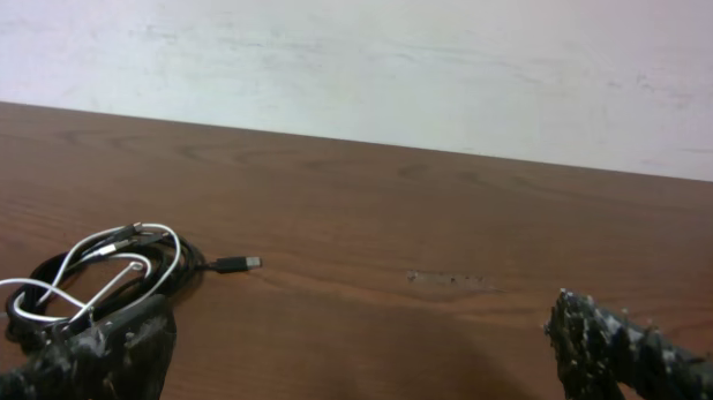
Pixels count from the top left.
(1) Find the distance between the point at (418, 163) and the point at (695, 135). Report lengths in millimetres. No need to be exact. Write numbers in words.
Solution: four hundred eight millimetres
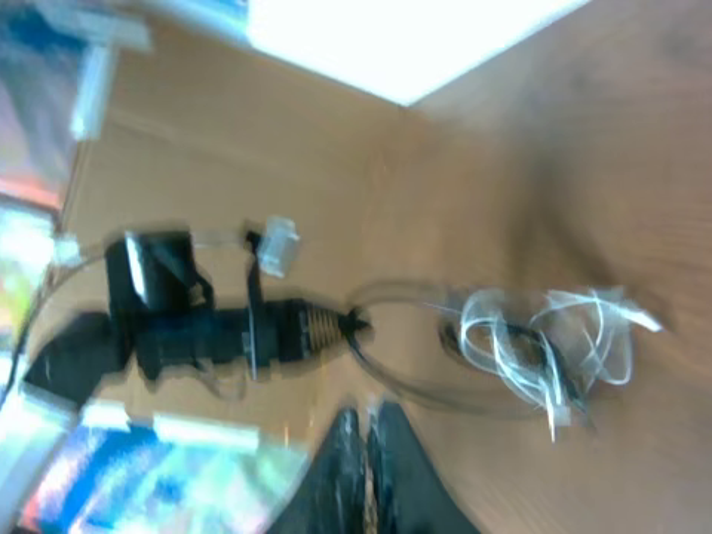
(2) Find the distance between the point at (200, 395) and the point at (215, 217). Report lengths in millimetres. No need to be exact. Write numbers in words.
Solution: three hundred ninety-six millimetres
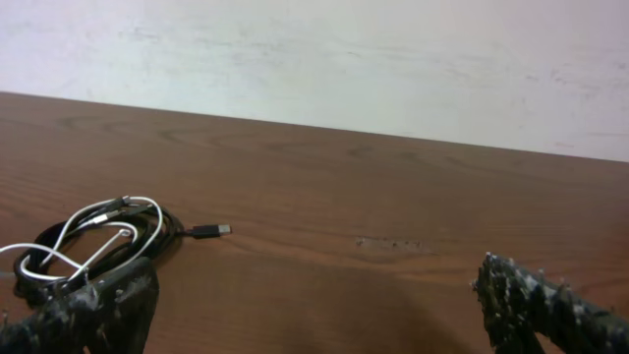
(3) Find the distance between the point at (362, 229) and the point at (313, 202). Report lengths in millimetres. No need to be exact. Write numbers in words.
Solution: seventy-six millimetres
